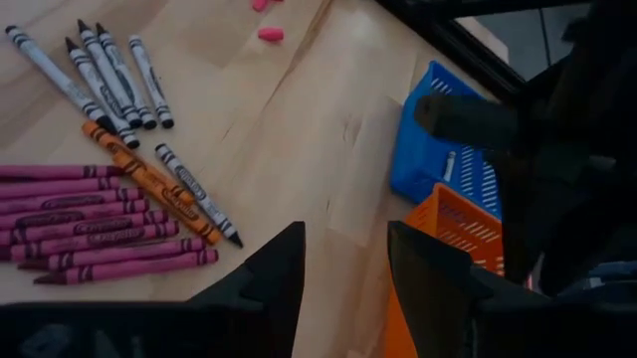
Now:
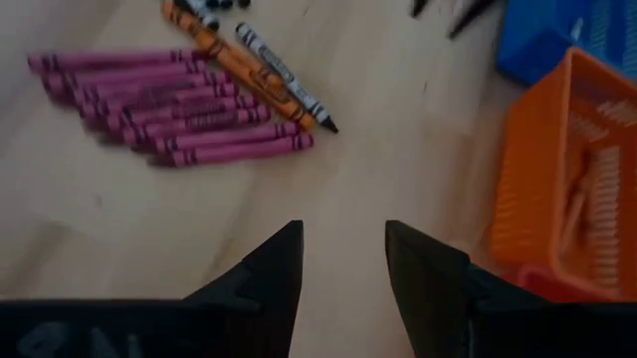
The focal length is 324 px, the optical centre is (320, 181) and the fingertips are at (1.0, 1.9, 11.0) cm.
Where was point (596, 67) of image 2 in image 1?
[458, 198]
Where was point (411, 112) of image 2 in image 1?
[314, 227]
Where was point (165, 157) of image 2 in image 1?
[56, 274]
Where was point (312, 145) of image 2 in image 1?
[216, 260]
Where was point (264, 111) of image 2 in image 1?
[172, 227]
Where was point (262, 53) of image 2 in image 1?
[178, 172]
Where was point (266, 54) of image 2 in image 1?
[181, 173]
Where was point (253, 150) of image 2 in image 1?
[154, 266]
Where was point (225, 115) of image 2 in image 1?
[131, 231]
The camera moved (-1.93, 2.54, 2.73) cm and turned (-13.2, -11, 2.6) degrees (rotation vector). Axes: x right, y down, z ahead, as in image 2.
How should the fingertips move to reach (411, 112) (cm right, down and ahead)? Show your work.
Same point in image 1: (314, 227)
Lens distortion: small
With the camera's turn undone = (314, 227) rotated by (13.2, 11, -2.6) degrees = (377, 151)
Shift in y = 151 - 112 = 39 px
Pixels from centre = 151 - 181 = -30 px
Depth = (focal length * move down - pixels from centre * move ahead) / shift = (324 * 2.54 - (-30) * 2.73) / 39 = (822.96 - (-81.9)) / 39 = 904.86 / 39 = 23.2 cm
Right of the camera = (x - centre x) * depth / focal length = (411 - 320) * 23.2 / 324 = 6.5 cm
Down from the camera = (y - centre y) * depth / focal length = (112 - 181) * 23.2 / 324 = -4.9 cm
From the fingertips = (right, down, depth) - fingertips = (6.5, -4.9, 23.2) - (1.0, 1.9, 11.0) = (5.5, -6.8, 12.2) cm
If I closed now, would that point be between the fingertips? no
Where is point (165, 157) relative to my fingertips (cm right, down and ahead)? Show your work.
Same point in image 1: (56, 274)
Lens distortion: small
With the camera's turn undone = (56, 274) rotated by (13.2, 11, -2.6) degrees = (156, 199)
Shift in y = 199 - 157 = 42 px
Pixels from centre = 199 - 181 = 18 px
Depth = (focal length * move down - pixels from centre * move ahead) / shift = (324 * 2.54 - 18 * 2.73) / 42 = (822.96 - 49.14) / 42 = 773.82 / 42 = 18.4 cm
Right of the camera = (x - centre x) * depth / focal length = (165 - 320) * 18.4 / 324 = -8.8 cm
Down from the camera = (y - centre y) * depth / focal length = (157 - 181) * 18.4 / 324 = -1.4 cm
From the fingertips = (right, down, depth) - fingertips = (-8.8, -1.4, 18.4) - (1.0, 1.9, 11.0) = (-9.8, -3.3, 7.4) cm
If I closed now, would that point be between the fingertips? no
